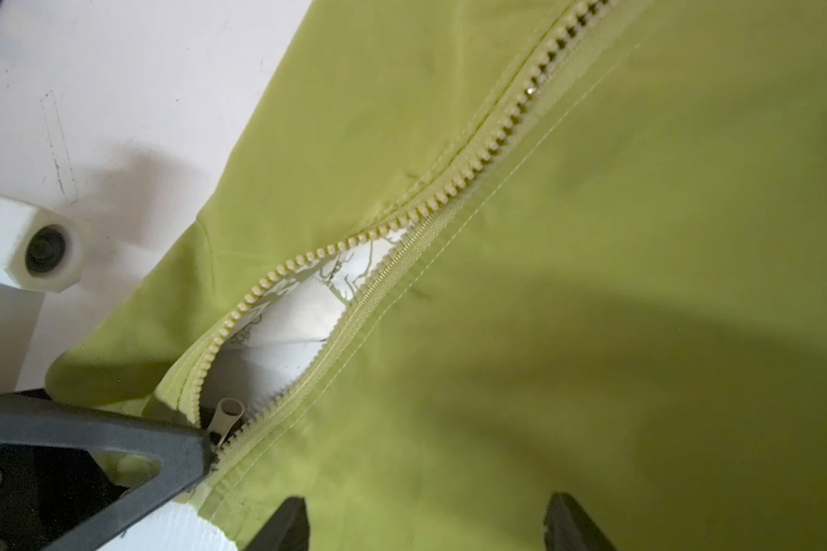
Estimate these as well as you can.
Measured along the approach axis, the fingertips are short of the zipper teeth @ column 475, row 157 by 79 mm.
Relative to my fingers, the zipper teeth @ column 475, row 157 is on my right.
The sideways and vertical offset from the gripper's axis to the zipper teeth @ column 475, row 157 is 18 mm right and 62 mm up.
